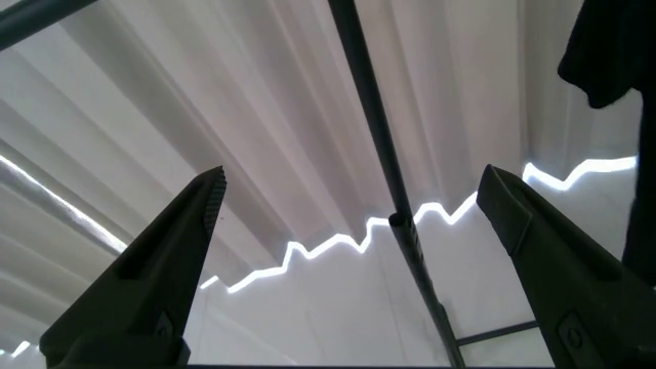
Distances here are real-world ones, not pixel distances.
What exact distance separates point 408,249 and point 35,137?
1.030 meters

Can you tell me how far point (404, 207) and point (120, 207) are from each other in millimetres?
1055

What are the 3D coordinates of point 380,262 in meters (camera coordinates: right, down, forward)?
(0.208, 0.269, 1.219)

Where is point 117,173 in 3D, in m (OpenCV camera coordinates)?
(-0.625, -0.047, 1.010)

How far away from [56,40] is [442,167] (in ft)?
3.580

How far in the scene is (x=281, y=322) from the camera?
1205 mm

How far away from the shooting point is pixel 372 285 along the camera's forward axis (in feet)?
3.858

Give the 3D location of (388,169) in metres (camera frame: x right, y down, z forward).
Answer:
(0.072, -0.021, 0.368)

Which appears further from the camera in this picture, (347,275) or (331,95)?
(347,275)

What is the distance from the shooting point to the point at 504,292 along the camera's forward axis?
1.015 meters

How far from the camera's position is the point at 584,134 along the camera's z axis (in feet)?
3.337

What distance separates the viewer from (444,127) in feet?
3.309

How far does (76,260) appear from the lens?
1314 millimetres

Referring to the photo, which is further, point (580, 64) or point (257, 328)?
point (257, 328)

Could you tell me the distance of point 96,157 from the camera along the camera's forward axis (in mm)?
959

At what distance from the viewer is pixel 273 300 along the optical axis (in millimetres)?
1271

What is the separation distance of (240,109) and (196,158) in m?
0.220

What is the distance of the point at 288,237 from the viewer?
1353mm

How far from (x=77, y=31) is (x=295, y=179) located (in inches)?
27.09

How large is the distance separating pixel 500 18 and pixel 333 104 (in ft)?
1.500

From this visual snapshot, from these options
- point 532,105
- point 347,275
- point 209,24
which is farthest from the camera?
point 347,275

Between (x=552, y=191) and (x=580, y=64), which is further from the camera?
(x=552, y=191)

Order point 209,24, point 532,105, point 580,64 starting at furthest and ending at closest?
point 532,105
point 209,24
point 580,64
